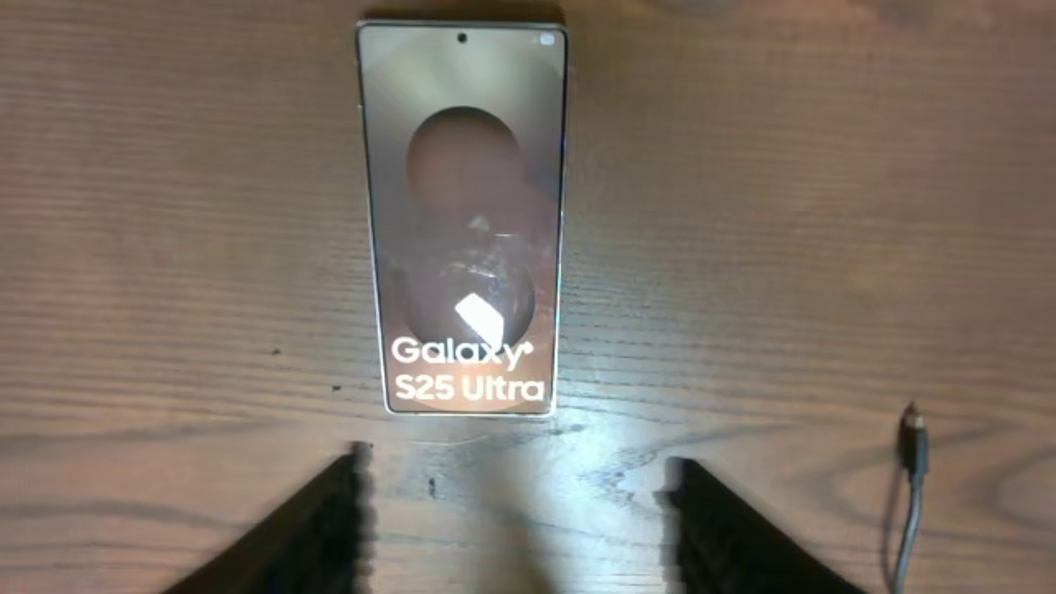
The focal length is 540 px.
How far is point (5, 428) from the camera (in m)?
0.248
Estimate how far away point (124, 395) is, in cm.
24.6
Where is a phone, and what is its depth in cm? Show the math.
Position in the image: (464, 81)
Endpoints: (370, 216), (561, 216)
Apparent size = 561 - 370 = 191 px
Real size ~ 7.6 cm
Depth = focal length * real size / apparent size = 540 * 7.6 / 191 = 21.5 cm
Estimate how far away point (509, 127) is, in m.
0.204
